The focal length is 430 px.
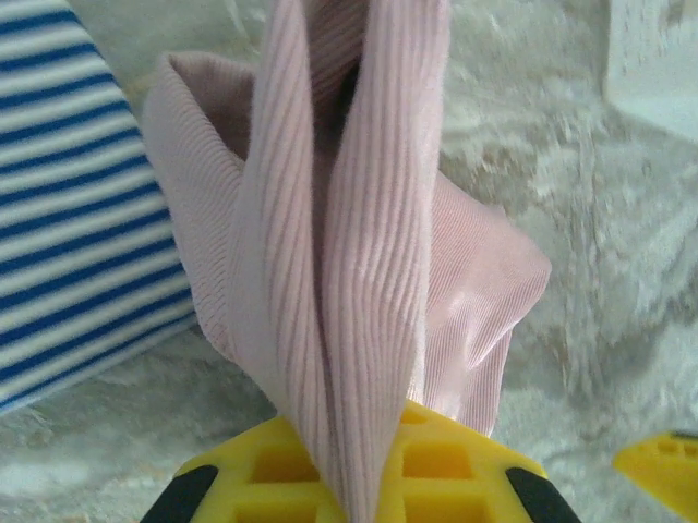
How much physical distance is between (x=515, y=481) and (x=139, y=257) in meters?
0.130

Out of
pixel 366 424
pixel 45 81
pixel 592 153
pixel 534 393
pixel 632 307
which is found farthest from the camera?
pixel 632 307

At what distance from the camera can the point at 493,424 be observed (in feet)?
0.811

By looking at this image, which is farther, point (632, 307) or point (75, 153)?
point (632, 307)

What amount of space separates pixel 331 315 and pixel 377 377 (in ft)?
0.039

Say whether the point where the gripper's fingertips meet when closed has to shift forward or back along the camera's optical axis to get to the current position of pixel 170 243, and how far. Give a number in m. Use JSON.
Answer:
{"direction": "forward", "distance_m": 0.053}

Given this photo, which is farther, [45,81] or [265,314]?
[45,81]

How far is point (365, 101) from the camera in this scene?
0.062m

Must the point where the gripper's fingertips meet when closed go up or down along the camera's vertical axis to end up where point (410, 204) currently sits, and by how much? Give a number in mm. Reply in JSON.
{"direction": "up", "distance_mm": 44}

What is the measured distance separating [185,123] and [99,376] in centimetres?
10.4

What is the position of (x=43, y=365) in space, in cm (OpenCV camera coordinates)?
(-9.6, 3.2, 13.0)

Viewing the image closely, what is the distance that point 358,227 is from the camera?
2.46 inches

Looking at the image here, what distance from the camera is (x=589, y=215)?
0.310m

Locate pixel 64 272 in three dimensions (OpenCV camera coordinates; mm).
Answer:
(-91, 3, 133)

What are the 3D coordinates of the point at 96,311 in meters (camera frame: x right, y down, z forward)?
(-0.083, 0.016, 0.137)

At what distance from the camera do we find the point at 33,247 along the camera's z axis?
130mm

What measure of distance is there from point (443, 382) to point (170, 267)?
5.77 inches

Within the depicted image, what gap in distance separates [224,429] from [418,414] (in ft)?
0.434

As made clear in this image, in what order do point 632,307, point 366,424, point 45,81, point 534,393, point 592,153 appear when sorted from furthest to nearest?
point 632,307, point 592,153, point 534,393, point 45,81, point 366,424

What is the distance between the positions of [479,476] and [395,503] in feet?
0.044

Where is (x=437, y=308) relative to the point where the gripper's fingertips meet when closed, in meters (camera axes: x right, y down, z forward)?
(0.041, -0.011, 0.125)

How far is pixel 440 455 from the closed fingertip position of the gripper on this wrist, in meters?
0.026

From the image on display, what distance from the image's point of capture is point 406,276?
0.066 meters

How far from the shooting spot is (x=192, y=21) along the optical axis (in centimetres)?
17.6

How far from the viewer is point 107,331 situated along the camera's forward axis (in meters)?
0.139

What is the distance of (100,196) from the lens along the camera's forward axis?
13.8 centimetres

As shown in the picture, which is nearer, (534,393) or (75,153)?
(75,153)
